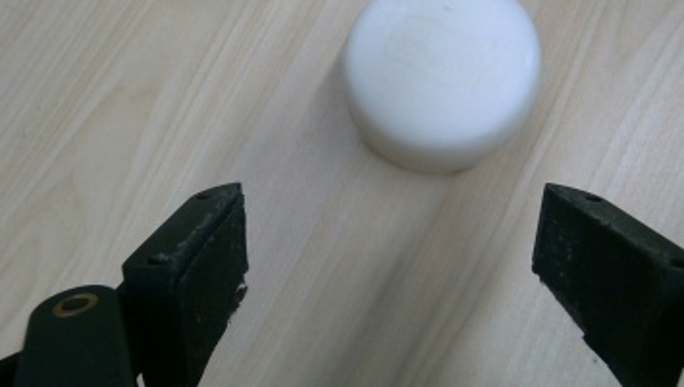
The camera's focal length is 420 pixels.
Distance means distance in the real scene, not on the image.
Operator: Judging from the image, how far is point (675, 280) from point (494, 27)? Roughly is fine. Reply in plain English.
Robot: It's about 93 mm.
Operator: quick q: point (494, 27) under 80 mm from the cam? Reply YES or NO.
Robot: NO
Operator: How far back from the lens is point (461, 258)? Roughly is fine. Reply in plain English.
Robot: 153 mm or so.
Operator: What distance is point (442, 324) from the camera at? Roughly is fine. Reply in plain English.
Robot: Maybe 151 mm.
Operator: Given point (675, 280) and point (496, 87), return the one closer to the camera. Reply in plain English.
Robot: Point (675, 280) is closer to the camera.
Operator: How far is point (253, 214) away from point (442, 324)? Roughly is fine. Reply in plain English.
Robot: Roughly 84 mm.
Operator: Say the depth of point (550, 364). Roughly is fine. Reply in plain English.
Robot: I'd estimate 143 mm.
